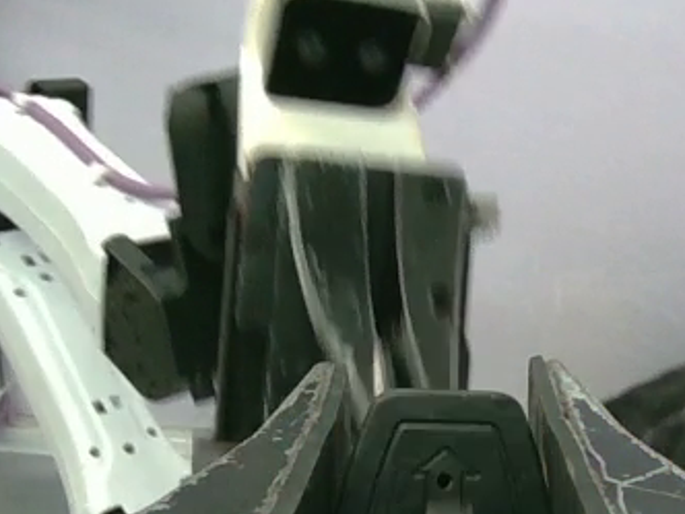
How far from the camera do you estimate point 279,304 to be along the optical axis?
0.798ft

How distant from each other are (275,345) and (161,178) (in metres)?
0.548

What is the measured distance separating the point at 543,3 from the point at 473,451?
2.081 feet

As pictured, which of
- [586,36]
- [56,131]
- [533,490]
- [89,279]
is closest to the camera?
[533,490]

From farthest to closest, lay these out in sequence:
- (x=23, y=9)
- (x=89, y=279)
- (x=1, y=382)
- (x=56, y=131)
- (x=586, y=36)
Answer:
(x=1, y=382) → (x=23, y=9) → (x=586, y=36) → (x=56, y=131) → (x=89, y=279)

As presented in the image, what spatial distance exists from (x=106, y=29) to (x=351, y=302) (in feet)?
1.873

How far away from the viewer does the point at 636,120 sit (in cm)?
70.3

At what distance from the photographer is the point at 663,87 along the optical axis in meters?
0.691

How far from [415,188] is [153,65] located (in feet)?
1.754

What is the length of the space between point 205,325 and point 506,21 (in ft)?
1.409

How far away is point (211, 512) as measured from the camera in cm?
8.5

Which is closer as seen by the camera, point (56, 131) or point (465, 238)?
point (465, 238)

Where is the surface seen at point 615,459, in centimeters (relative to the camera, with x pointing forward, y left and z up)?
(9.5, -3.0, -2.2)

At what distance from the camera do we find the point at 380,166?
0.249m

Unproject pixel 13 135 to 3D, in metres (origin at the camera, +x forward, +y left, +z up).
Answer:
(0.492, 0.170, 0.063)

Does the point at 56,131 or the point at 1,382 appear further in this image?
the point at 1,382

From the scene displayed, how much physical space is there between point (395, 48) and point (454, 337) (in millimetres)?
88

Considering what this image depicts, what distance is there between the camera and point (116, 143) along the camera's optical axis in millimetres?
764

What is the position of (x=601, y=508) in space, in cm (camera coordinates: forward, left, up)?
(8.4, -2.5, -2.5)

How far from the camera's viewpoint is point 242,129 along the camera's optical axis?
266 millimetres

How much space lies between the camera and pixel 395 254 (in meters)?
0.240

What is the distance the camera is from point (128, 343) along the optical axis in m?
0.388

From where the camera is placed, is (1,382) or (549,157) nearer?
(549,157)
